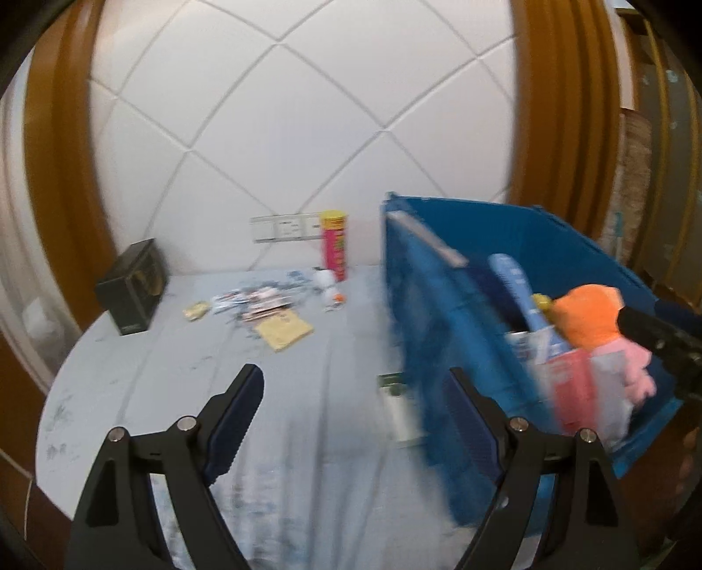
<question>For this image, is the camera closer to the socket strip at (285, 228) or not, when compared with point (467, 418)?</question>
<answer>No</answer>
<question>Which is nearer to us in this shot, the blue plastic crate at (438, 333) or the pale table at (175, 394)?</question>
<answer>The blue plastic crate</answer>
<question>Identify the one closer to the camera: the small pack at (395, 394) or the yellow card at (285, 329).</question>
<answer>The small pack</answer>
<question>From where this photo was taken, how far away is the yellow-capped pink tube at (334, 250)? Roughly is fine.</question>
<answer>~732 mm</answer>
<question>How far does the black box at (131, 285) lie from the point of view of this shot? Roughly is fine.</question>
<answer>~542 mm</answer>
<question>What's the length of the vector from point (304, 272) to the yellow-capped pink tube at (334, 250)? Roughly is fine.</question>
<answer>~156 mm</answer>
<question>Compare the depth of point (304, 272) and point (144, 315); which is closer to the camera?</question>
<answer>Point (144, 315)</answer>
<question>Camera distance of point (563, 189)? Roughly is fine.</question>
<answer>~605 mm</answer>
